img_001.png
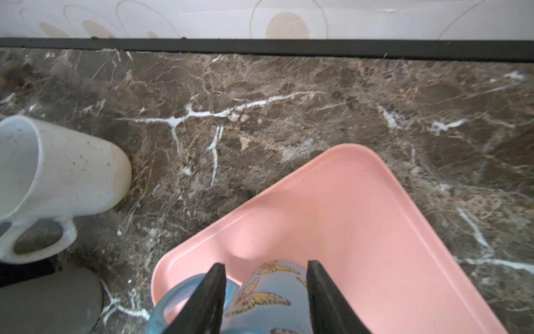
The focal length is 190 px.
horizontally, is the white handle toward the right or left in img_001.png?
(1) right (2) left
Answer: 2
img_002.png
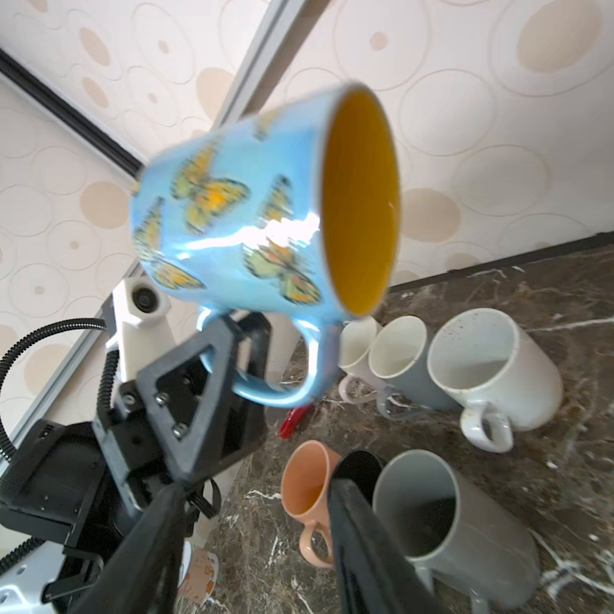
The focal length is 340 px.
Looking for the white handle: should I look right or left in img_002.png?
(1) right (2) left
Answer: 1
